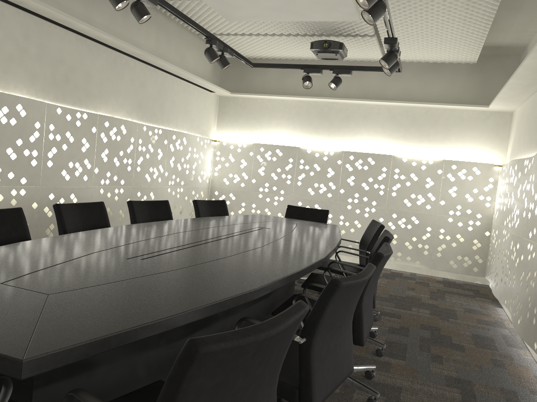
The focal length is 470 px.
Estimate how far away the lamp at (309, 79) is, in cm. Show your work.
Edge pixels: (309, 67), (309, 88)
Physical size ≈ 19.9 cm
Apparent size = 88 - 67 = 21 px
Depth = focal length × physical size / apparent size = 470 × 19.9 / 21 = 445.4 cm
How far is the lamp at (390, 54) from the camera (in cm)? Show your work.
Edge pixels: (394, 37), (387, 68)
Physical size ≈ 22.9 cm
Apparent size = √((394 - 387)² + (68 - 37)²) = 32 px
Depth = focal length × physical size / apparent size = 470 × 22.9 / 32 = 336.3 cm
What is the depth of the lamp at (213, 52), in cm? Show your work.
Edge pixels: (212, 38), (212, 63)
Physical size ≈ 20.2 cm
Apparent size = 63 - 38 = 25 px
Depth = focal length × physical size / apparent size = 470 × 20.2 / 25 = 379.8 cm
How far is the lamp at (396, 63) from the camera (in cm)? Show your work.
Edge pixels: (390, 50), (390, 76)
Physical size ≈ 19.1 cm
Apparent size = 76 - 50 = 26 px
Depth = focal length × physical size / apparent size = 470 × 19.1 / 26 = 345.3 cm
